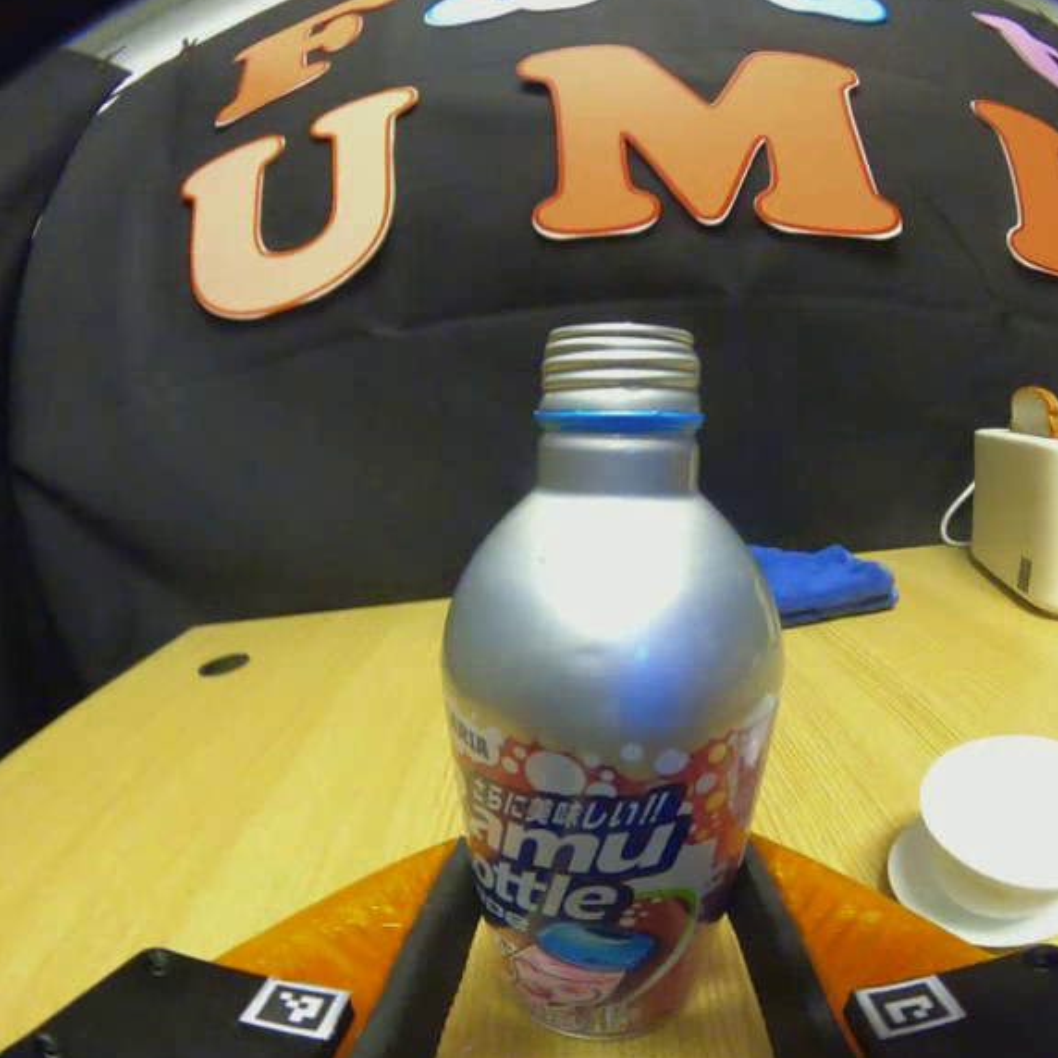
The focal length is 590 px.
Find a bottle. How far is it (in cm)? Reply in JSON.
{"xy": [611, 633], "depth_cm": 8.0}
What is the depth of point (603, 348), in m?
0.081
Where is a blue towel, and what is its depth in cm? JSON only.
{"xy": [824, 581], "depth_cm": 46.0}
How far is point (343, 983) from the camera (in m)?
0.074
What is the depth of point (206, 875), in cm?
20.7
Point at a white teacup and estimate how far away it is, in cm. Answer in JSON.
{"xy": [1029, 859], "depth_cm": 12.4}
